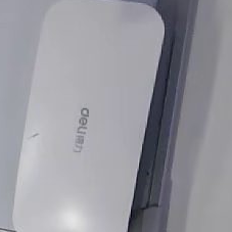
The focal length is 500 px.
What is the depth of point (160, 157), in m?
0.274
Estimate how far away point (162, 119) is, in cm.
27.3
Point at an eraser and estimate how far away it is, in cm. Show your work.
Location: (89, 125)
Opposite edges: (27, 113), (144, 136)
Apparent size = √((144 − 27)² + (136 − 113)²) = 119 px
True size ≈ 6.1 cm
Distance = focal length × true size / apparent size = 500 × 6.1 / 119 = 25.6 cm
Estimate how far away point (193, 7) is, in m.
0.275
